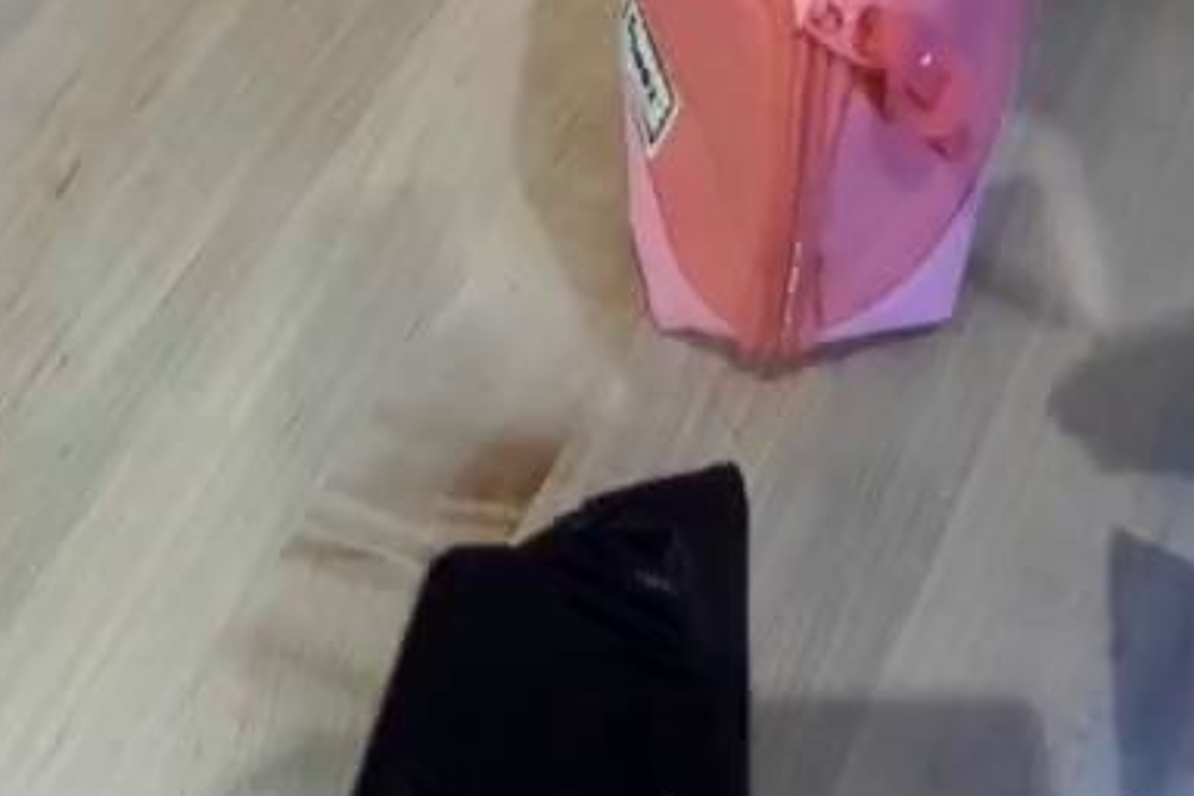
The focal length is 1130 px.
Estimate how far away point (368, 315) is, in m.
0.282
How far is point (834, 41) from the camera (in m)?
0.205
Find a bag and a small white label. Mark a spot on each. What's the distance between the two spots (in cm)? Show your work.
Bag: at (825, 32), depth ≈ 20.5 cm
Small white label: at (645, 76), depth ≈ 26.1 cm
Difference in the image plane ≈ 3.9 cm
Depth difference = 26.1 − 20.5 = 5.6 cm
Distance = √(difference in the image plane² + depth difference²) = √(3.9² + 5.6²) = 6.8 cm
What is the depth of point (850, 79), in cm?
21.1
